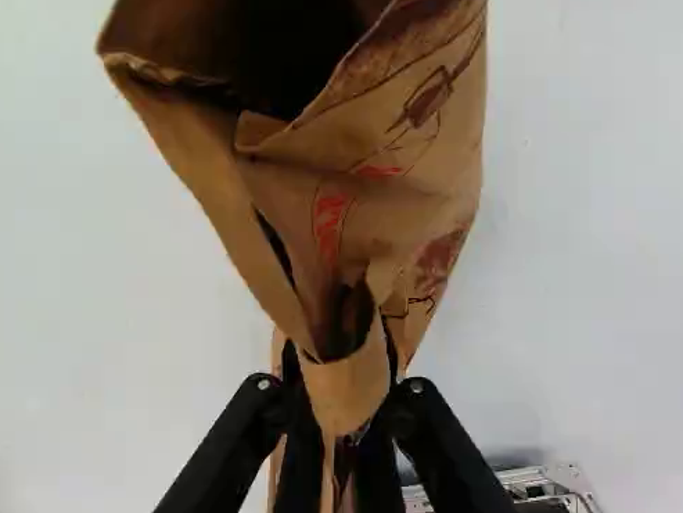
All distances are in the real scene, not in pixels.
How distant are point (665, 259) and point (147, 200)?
85.3 centimetres

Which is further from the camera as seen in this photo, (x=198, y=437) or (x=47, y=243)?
(x=198, y=437)

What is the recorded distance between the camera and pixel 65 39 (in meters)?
0.47

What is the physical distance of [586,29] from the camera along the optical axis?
442 millimetres

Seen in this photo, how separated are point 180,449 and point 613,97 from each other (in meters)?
0.99

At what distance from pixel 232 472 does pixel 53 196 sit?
65.9cm

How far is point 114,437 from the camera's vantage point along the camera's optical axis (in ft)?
2.28

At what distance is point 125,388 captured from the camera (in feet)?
2.16

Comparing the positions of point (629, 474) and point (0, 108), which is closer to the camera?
point (0, 108)

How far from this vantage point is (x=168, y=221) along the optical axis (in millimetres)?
550

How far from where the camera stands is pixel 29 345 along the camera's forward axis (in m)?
0.64

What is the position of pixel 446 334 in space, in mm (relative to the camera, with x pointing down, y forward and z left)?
(136, 589, -183)

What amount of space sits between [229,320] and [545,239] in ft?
1.81

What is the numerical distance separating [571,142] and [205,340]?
2.258 ft

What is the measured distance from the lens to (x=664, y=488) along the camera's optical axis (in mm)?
676

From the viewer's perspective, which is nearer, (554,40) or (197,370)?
(554,40)

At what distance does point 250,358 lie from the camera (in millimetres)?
622

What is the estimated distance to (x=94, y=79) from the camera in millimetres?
489

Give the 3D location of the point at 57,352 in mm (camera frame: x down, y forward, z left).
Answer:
(187, 641, 556)

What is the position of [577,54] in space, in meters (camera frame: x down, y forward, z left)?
(-0.283, 0.452, -0.330)

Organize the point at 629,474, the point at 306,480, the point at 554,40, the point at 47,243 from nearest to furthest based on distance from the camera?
the point at 306,480 < the point at 554,40 < the point at 47,243 < the point at 629,474

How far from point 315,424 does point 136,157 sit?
22.09 inches

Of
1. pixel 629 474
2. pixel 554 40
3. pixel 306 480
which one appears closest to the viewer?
pixel 306 480
